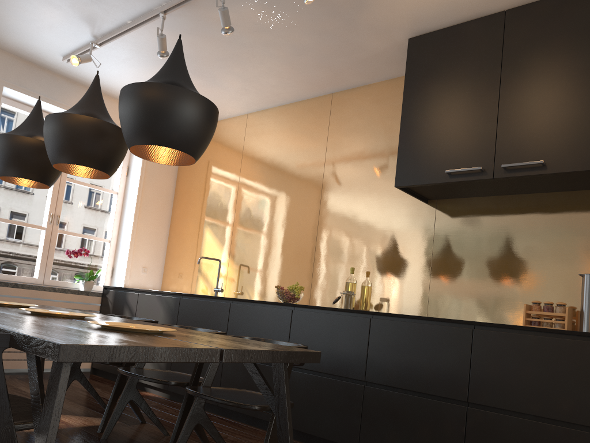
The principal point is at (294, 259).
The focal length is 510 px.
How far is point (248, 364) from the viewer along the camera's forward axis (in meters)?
2.22

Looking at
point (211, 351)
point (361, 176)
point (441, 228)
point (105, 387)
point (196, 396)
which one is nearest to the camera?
point (211, 351)

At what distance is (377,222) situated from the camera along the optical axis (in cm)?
400

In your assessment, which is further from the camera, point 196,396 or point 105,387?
point 105,387

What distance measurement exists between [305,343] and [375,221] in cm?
120

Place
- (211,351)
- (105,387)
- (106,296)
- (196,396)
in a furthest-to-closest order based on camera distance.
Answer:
(106,296) → (105,387) → (196,396) → (211,351)

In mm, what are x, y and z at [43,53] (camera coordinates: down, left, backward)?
(-1772, 2167, -4390)

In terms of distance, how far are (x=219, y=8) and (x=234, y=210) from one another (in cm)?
224

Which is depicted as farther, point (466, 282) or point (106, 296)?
point (106, 296)

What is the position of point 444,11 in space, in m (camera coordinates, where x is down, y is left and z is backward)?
(-1.55, -0.93, -3.18)

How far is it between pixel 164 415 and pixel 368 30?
304 centimetres

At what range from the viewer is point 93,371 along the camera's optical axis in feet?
16.6

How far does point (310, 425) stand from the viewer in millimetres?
3254

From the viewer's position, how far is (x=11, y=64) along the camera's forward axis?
4.48 meters

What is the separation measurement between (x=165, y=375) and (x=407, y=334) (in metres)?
1.38

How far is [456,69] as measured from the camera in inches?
127

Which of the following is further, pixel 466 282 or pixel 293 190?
pixel 293 190

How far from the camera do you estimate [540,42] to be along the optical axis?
2919 mm

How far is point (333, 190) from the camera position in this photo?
4.33 m

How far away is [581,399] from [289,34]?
2.93 m

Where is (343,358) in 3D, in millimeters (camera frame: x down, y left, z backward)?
(614, -303, -3173)

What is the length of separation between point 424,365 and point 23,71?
13.9 feet

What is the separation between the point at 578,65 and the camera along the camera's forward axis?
2.77 m
